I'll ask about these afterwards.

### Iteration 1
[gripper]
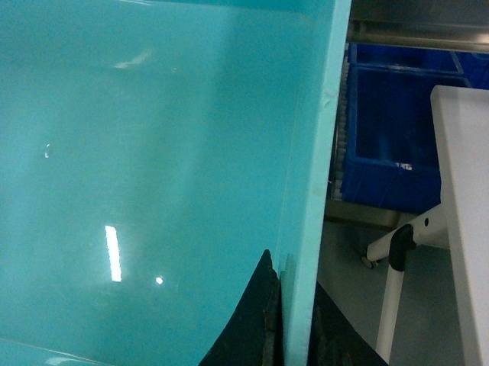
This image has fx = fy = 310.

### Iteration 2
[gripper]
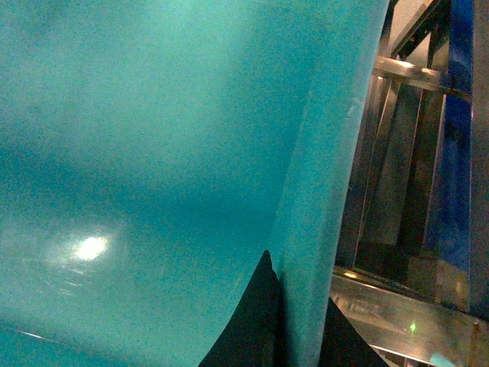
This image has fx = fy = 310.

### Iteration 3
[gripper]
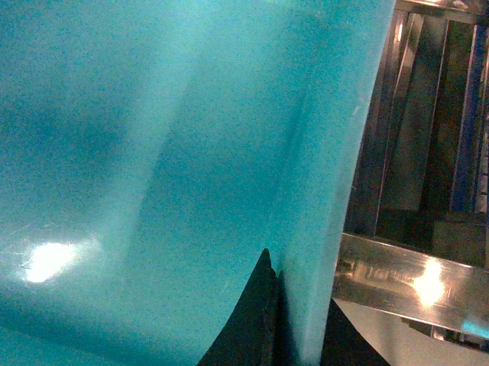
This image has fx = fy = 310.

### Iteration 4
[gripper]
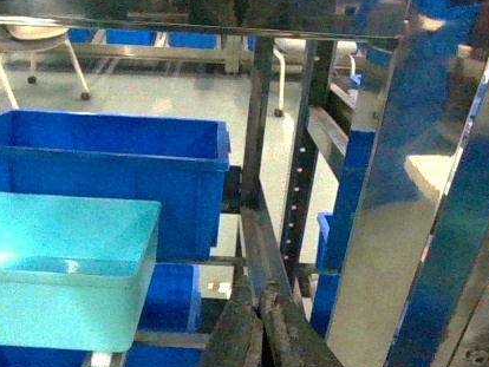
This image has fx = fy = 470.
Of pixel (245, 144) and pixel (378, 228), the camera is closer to pixel (378, 228).
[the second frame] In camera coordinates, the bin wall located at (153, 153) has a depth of 17.4 cm.
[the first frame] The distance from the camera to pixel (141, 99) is 18.6 cm.
